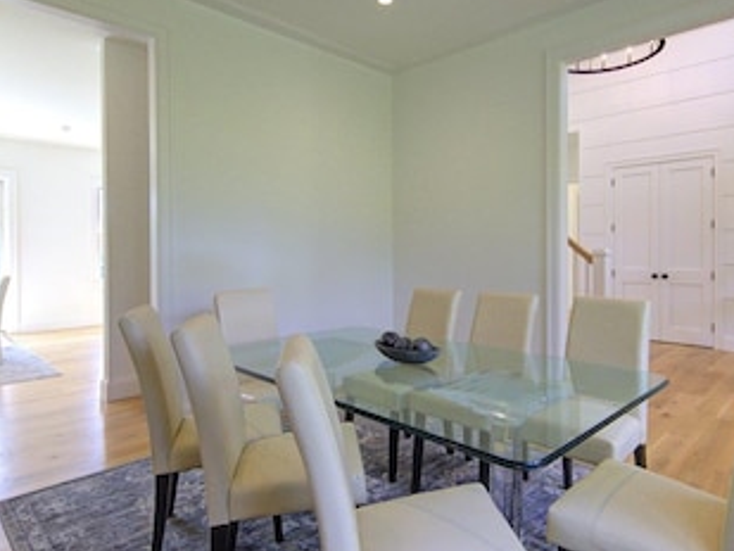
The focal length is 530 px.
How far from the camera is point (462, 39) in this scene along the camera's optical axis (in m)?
3.98

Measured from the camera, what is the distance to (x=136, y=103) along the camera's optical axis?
4384mm

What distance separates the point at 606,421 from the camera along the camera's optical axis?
1.61m

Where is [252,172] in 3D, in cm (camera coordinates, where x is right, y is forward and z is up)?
(-79, 391, 76)

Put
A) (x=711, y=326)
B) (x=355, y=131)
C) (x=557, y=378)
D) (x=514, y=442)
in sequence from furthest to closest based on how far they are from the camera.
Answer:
1. (x=711, y=326)
2. (x=355, y=131)
3. (x=557, y=378)
4. (x=514, y=442)

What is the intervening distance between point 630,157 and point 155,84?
17.5ft

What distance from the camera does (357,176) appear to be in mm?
4606

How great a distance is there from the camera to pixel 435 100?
4441mm

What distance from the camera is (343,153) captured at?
449 cm

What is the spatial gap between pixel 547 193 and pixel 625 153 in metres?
3.30

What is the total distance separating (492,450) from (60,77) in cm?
562

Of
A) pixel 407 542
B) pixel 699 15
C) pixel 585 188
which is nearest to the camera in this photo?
pixel 407 542

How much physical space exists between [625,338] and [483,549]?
1.47 meters

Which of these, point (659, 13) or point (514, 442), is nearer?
point (514, 442)

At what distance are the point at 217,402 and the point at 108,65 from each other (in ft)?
12.0

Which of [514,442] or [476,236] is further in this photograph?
[476,236]

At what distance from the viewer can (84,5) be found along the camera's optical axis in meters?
3.06

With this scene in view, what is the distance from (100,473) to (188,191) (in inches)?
68.6

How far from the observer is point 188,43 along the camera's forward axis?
11.6 ft

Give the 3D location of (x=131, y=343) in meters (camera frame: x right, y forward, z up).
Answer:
(-0.82, 1.99, -0.24)

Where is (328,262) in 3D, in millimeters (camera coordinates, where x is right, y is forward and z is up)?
(-273, 4413, 120)

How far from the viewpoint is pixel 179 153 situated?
11.6 ft

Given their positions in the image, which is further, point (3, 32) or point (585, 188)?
point (585, 188)
